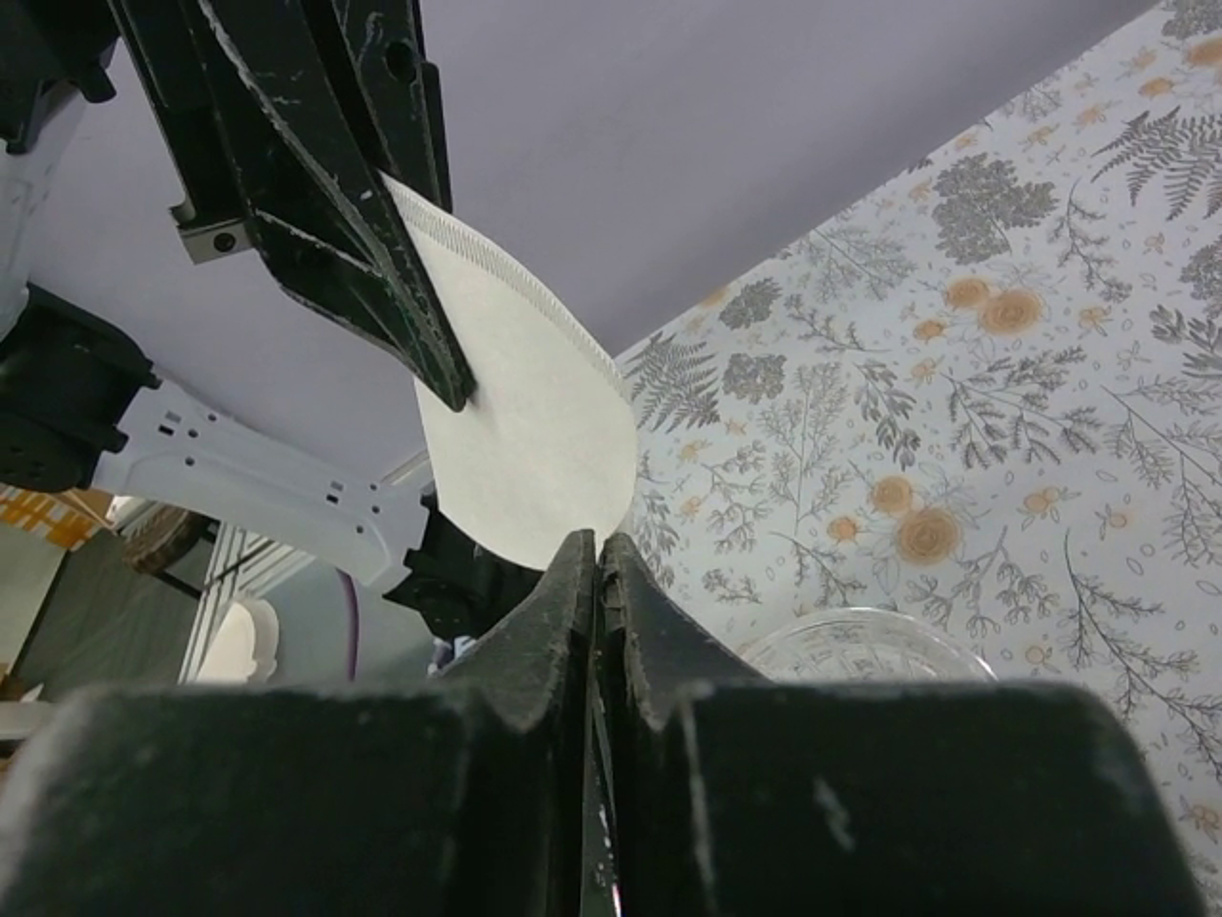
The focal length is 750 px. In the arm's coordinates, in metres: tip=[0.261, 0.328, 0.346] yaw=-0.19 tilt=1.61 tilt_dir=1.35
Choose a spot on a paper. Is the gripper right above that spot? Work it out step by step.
Paper: at (537, 459)
Where the gripper would land: (970, 883)
Gap right in the image ≈ -0.018 m
Gap up in the image ≈ 0.035 m
Image right, in the arm's axes = (cos(yaw), sin(yaw)) = (cos(-0.19), sin(-0.19)) = (0.982, -0.189)
Image up, in the arm's axes = (-sin(yaw), cos(yaw)) = (0.189, 0.982)
Move = gap right × image right + gap up × image up = -0.018 × (0.982, -0.189) + 0.035 × (0.189, 0.982) = (-0.011, 0.038) m
New position = tip + move = (0.261, 0.328) + (-0.011, 0.038) = (0.250, 0.366) m
Distance to move = √((-0.011)² + 0.038²) = 0.040 m
Lined up (within 0.02 m)? 0.040 ≥ 0.02, so no
